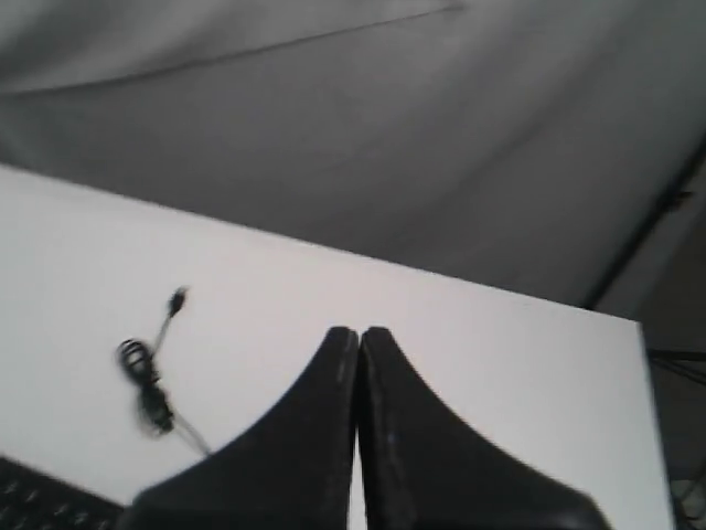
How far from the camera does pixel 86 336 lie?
0.605m

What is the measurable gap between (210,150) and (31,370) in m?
0.655

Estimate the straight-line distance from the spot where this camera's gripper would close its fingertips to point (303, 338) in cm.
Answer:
52.5

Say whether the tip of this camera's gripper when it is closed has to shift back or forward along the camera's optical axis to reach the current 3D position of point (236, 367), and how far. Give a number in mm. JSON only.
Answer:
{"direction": "forward", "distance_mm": 479}

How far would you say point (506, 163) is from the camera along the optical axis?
1.046 metres

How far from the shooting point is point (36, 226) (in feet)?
2.348

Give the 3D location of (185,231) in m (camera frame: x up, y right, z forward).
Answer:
(0.016, -0.227, 0.744)

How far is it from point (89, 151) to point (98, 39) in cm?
26.8

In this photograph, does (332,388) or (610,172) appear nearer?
(332,388)

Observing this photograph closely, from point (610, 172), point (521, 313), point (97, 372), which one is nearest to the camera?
point (97, 372)

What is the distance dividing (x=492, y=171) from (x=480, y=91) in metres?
0.171

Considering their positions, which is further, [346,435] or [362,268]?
[362,268]

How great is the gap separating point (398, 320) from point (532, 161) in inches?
20.59

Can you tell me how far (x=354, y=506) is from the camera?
50.6cm

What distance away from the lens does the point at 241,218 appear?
48.73 inches

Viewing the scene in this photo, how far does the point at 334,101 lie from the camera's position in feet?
3.365

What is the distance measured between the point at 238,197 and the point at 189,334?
0.617 m

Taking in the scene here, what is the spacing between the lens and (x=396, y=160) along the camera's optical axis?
3.548 feet

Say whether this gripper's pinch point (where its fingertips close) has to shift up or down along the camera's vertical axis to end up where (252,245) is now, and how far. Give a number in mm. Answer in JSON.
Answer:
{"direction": "up", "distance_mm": 30}

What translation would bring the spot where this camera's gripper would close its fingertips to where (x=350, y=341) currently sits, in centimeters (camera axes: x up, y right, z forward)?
(1.5, -0.2, -1.4)

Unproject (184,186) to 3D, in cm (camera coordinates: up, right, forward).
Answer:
(12.6, -36.9, 120.4)

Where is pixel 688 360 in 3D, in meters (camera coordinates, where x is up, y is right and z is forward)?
(-0.284, 0.817, 1.331)

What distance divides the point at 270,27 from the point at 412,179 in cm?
39.1

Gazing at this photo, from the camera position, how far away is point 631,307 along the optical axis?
119.7 cm

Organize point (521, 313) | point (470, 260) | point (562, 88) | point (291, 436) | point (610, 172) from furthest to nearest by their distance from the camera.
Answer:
point (470, 260) > point (610, 172) > point (562, 88) > point (521, 313) > point (291, 436)

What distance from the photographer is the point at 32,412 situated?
0.534 m

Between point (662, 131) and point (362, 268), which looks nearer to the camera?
point (362, 268)
